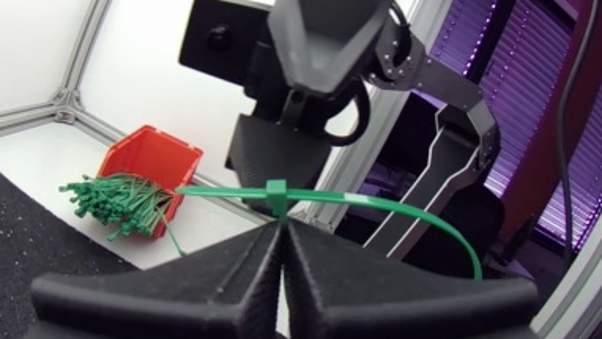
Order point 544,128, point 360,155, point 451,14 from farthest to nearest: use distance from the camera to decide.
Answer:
1. point 451,14
2. point 544,128
3. point 360,155

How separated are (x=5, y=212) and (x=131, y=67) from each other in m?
0.504

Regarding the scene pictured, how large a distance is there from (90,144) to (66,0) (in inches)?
13.80

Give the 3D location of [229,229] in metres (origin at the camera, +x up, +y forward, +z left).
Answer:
(-0.132, 0.761, 0.154)

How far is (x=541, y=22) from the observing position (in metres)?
2.181

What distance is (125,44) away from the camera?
76.7 centimetres

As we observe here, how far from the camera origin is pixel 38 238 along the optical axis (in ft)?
1.332

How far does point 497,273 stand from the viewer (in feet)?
4.924

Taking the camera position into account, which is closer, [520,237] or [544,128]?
[520,237]

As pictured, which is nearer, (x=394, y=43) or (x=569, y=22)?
(x=394, y=43)

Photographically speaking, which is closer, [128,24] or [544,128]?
[128,24]

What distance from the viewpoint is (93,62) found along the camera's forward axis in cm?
77.9

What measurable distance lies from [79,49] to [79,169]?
1.091 ft

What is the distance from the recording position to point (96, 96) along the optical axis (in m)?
0.806

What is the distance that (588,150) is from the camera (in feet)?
8.049

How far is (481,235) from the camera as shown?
4.352ft

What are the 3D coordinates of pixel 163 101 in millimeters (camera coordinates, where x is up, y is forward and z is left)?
(160, 809, 334)

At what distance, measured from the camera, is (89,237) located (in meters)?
0.479

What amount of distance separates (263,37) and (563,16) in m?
3.069

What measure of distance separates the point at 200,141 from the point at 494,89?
233.8cm

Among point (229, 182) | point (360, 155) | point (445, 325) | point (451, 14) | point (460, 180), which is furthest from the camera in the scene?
point (451, 14)

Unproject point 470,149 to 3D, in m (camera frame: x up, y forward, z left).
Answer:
(0.023, 0.447, -0.230)

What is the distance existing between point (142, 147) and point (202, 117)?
16.6 cm
